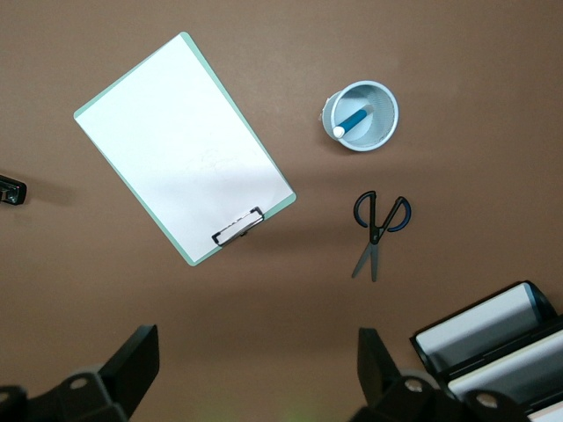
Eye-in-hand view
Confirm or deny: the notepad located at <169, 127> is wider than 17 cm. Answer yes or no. Yes.
